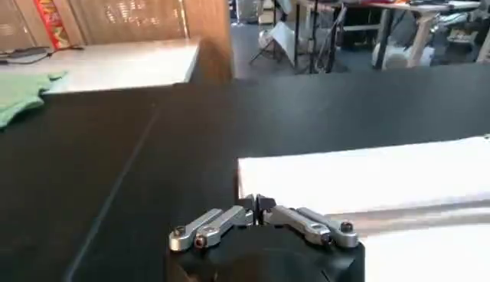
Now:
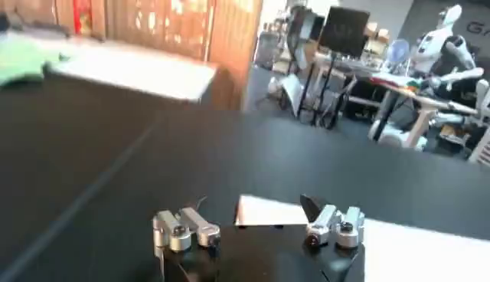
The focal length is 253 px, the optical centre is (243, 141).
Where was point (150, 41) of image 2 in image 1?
[128, 34]
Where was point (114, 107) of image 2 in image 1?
[113, 111]
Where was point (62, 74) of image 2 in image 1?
[57, 95]
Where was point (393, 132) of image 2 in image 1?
[396, 52]
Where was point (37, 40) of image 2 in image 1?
[24, 68]
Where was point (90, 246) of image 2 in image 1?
[129, 230]
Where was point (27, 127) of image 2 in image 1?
[47, 151]
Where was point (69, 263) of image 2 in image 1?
[117, 246]
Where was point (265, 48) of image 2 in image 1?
[245, 3]
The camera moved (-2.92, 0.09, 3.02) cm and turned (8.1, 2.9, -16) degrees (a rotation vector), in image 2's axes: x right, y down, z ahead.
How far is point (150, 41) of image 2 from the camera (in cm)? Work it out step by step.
Match in image 1: (128, 34)
Lens distortion: small
Corrected for the turn = (128, 34) rotated by (-8.1, -2.9, 16) degrees = (148, 44)
Disparity in y = 44 - 41 = 3 px, too small to triangulate
Depth by eye: about 120.9 cm
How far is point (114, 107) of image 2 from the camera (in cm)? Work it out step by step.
Match in image 1: (113, 111)
Lens distortion: small
Corrected for the turn = (113, 111) rotated by (-8.1, -2.9, 16) degrees = (108, 109)
Disparity in x = 108 - 114 = -6 px, too small to triangulate
Depth by eye: about 49.1 cm
